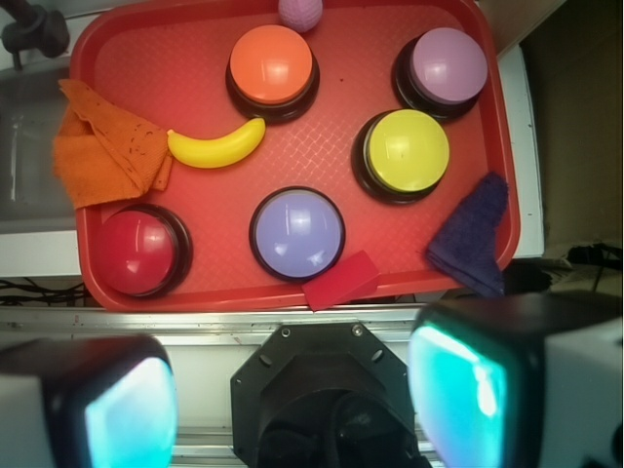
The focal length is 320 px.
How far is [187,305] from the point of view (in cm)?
28.6

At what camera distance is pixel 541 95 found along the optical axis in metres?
0.321

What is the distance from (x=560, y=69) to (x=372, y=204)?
0.237m

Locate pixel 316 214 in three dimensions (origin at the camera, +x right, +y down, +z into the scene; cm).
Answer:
(1.7, -2.1, 27.1)

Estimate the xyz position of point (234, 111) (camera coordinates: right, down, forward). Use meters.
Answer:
(-0.058, -0.119, 0.300)

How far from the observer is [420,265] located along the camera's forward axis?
30.4 centimetres

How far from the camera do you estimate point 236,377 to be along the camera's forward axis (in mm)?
268

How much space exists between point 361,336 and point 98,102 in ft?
1.025

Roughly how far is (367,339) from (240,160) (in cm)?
19.6

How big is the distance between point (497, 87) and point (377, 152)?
15.5 centimetres

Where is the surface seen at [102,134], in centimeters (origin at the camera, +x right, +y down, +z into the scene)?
(-16.6, -9.0, 26.6)

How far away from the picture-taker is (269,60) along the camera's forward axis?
0.265 meters

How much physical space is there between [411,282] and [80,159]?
31.4cm

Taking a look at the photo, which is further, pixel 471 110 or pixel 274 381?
pixel 471 110

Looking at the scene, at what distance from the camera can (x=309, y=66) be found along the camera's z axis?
271 millimetres

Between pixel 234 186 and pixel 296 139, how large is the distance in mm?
73

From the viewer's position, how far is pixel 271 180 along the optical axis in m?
0.300

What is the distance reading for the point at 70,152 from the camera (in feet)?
0.873

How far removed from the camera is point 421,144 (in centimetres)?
27.7

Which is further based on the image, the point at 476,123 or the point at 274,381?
the point at 476,123
